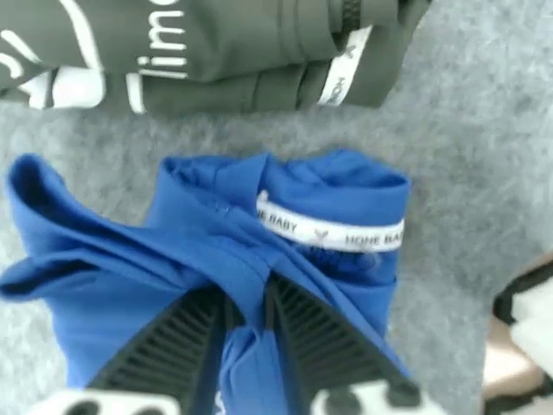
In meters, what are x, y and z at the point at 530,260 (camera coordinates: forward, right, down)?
(0.168, 0.109, 0.022)

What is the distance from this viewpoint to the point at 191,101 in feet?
0.54

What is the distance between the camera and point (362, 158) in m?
0.16

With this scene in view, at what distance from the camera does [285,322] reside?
10.2 cm

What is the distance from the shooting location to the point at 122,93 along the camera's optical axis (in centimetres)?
16.9

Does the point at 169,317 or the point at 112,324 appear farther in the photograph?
the point at 112,324

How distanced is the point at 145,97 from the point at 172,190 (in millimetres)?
47

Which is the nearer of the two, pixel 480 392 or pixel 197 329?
pixel 197 329

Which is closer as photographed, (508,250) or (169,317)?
(169,317)

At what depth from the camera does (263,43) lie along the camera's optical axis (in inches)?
5.61

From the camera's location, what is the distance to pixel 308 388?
79 mm

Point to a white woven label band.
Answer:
(333,232)

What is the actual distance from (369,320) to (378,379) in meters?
0.08

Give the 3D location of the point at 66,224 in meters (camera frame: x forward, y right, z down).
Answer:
(0.118, -0.063, 0.005)

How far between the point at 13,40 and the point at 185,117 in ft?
0.23

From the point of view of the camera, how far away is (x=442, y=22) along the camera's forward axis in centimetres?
16.0

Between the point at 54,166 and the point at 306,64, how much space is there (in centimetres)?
13.1

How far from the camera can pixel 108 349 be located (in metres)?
0.14
